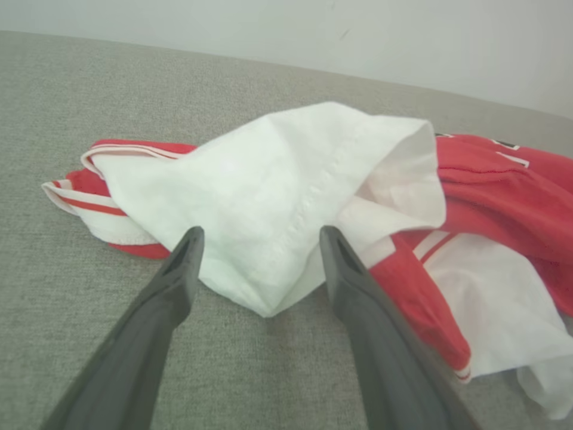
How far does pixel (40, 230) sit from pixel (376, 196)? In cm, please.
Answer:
16 cm.
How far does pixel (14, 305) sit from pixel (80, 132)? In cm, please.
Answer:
12 cm.
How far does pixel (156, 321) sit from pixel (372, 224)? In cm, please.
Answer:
8 cm.
